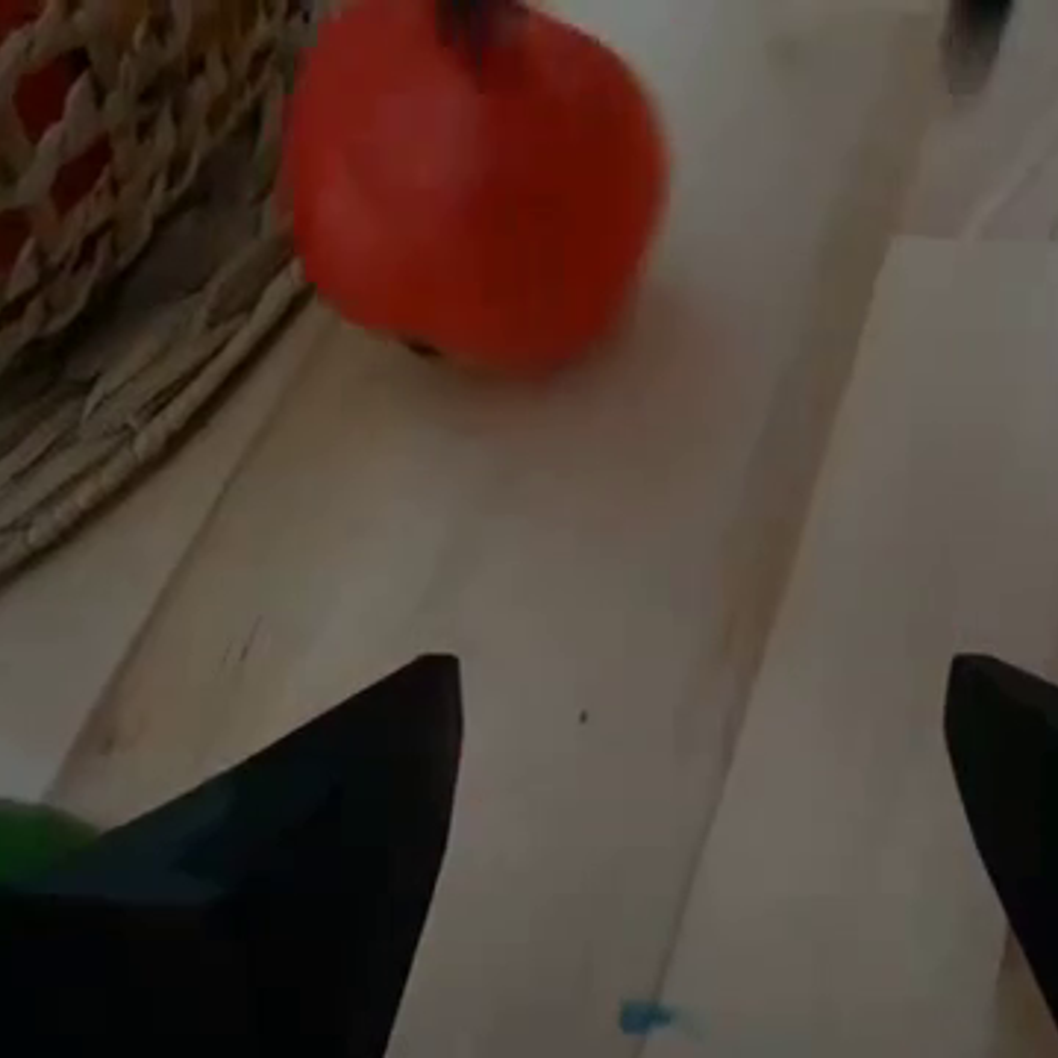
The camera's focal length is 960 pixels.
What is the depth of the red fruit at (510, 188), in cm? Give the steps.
Actual size ≈ 7.4 cm
Edges: (293, 116), (650, 235)
Apparent size = √((650 - 293)² + (235 - 116)²) = 376 px
Depth = focal length × actual size / apparent size = 960 × 7.4 / 376 = 18.9 cm
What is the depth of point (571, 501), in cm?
20.0
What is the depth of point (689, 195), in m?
0.238
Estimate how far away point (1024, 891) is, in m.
0.090
